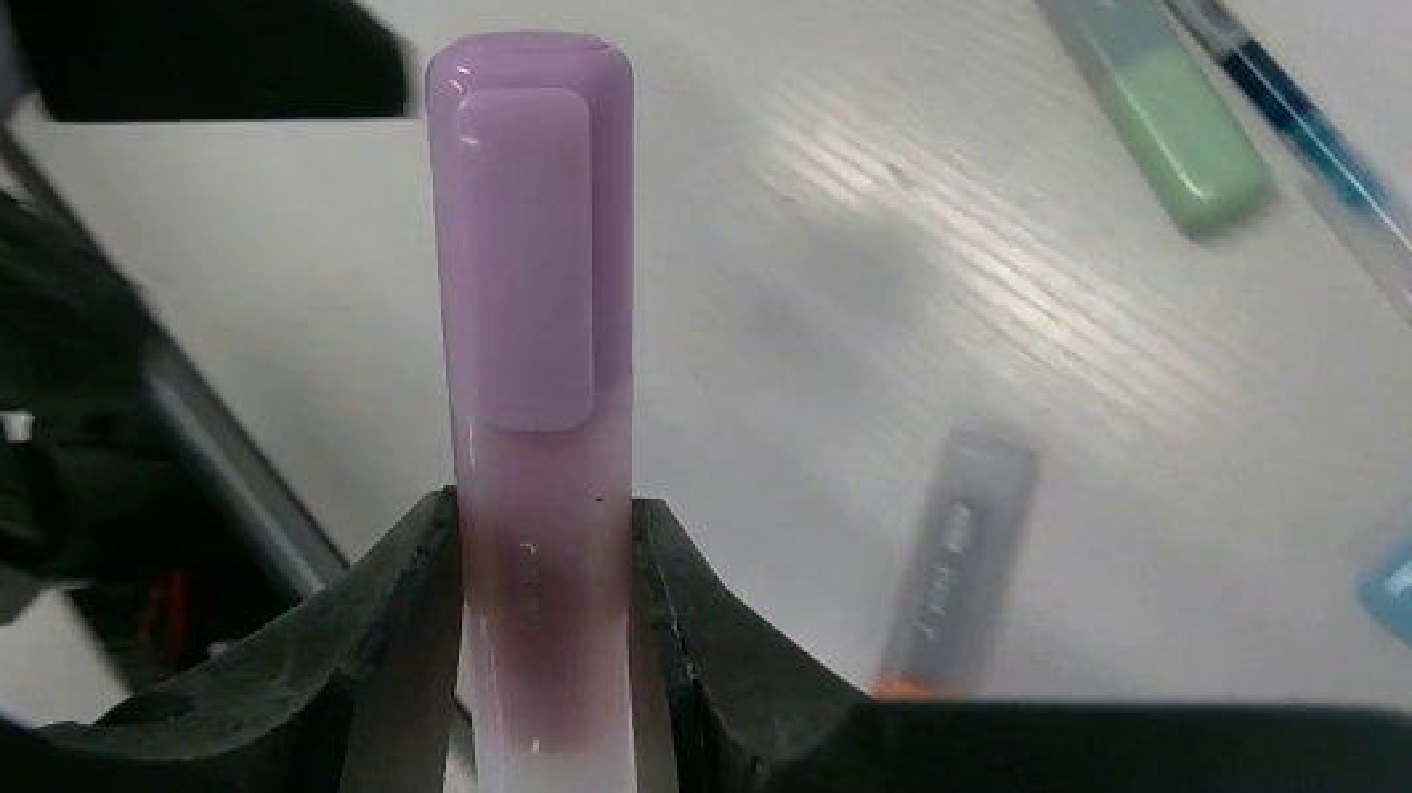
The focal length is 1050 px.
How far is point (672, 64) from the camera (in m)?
0.361
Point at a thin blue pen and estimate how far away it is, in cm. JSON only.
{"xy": [1368, 224], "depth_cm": 25.4}
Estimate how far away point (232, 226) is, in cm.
47.0
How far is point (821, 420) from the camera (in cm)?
32.2
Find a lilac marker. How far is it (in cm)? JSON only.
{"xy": [529, 110], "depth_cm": 11.1}
